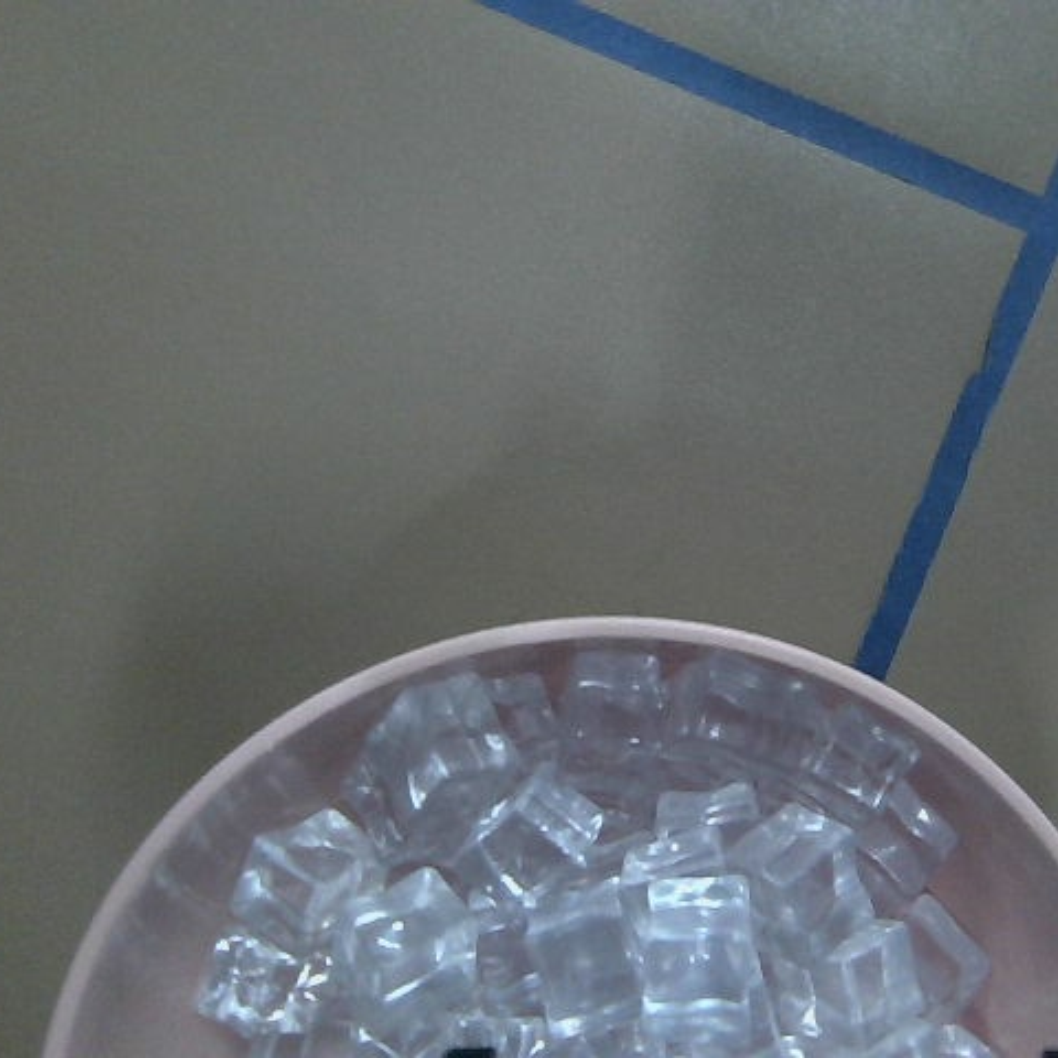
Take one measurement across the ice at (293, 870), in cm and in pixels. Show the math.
True span ≈ 2.3 cm
Edges: (262, 836), (334, 913)
Span in pixels = sqrt((334 - 262)^2 + (913 - 836)^2) = 105 px
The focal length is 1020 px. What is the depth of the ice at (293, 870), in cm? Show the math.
Distance from the camera = focal length * true span / span in pixels = 1020 * 2.3 / 105 = 22.3 cm
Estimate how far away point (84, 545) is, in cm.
26.8
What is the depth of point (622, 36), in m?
0.267
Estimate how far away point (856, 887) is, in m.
0.216
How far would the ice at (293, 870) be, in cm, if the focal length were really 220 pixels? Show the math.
Distance from the camera = focal length * true span / span in pixels = 220 * 2.3 / 105 = 4.8 cm
